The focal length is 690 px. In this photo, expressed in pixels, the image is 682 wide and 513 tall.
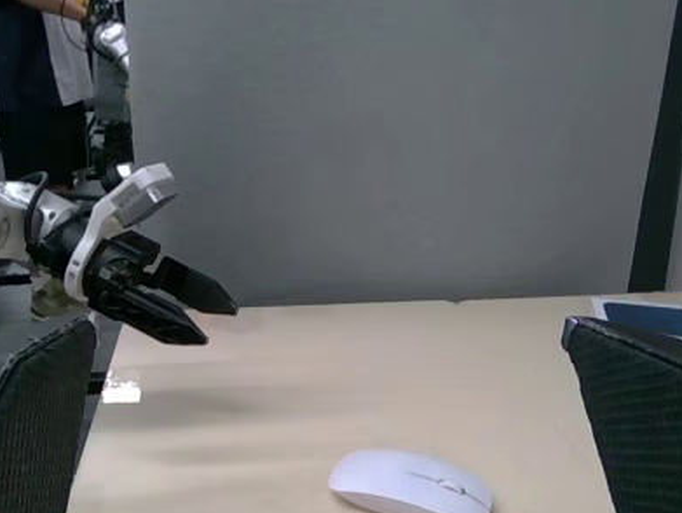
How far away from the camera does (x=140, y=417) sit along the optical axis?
1.724 ft

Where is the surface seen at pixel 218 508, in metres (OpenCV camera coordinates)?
(-0.082, 0.169, 0.449)

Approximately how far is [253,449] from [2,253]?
0.771 ft

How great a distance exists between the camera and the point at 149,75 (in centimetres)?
76.3

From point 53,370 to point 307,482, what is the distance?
42.5cm

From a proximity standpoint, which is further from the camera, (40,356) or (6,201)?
(6,201)

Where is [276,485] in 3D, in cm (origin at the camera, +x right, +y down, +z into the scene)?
(-4.5, 16.1, 47.5)

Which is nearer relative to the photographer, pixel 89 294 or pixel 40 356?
pixel 40 356

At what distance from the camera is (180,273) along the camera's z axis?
1.742 feet

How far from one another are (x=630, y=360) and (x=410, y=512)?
391 millimetres

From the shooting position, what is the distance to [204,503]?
1.479 feet

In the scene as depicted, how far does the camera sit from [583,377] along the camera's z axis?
0.339ft

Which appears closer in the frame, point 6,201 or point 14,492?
point 14,492

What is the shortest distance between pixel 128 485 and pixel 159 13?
513mm

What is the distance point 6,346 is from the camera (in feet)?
0.251

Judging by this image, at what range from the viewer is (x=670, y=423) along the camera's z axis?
0.081m

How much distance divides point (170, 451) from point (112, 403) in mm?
79

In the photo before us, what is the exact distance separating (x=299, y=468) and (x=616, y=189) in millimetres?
587

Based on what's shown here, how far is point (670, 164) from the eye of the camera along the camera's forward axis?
0.952 metres

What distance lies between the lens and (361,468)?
482 mm

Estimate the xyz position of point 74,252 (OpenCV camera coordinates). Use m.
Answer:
(-0.190, -0.003, 0.472)
